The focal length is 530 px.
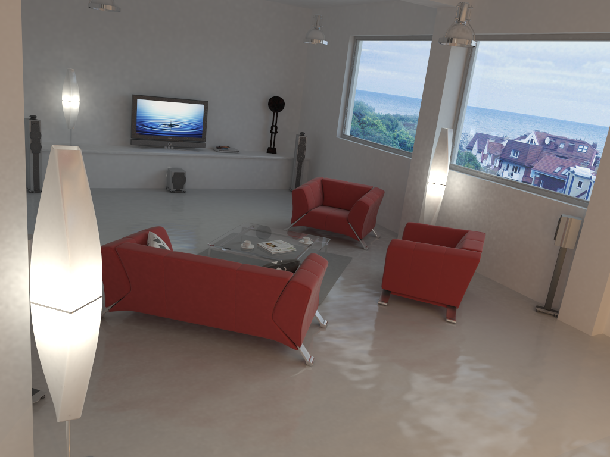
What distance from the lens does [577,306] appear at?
5548 mm

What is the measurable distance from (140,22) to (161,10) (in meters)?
0.42

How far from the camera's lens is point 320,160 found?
1036 centimetres

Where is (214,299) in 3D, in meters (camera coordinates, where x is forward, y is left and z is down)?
(4.18, 0.72, 0.56)

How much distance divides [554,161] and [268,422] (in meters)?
4.55

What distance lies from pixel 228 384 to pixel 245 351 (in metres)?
0.49

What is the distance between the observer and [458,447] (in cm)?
346

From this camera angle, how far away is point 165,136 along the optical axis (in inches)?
377

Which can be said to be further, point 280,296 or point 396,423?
point 280,296

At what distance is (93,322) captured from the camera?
257cm

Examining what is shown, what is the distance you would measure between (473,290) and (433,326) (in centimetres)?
135

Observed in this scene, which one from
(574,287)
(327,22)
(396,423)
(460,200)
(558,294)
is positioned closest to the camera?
(396,423)

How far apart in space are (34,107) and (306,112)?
495 centimetres

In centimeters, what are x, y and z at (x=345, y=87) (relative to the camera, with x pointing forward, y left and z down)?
(961, -74, -257)

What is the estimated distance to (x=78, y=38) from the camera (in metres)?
8.66

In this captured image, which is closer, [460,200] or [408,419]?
[408,419]

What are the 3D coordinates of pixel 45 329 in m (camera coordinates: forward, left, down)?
(2.47, 1.21, 0.47)

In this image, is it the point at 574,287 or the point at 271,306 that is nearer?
the point at 271,306

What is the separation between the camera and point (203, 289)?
4.16m

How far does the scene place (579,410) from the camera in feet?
13.3

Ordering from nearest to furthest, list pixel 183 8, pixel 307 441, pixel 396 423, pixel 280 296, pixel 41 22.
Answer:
pixel 307 441
pixel 396 423
pixel 280 296
pixel 41 22
pixel 183 8

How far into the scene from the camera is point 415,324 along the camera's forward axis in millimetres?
5210

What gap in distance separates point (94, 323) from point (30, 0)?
7.61m
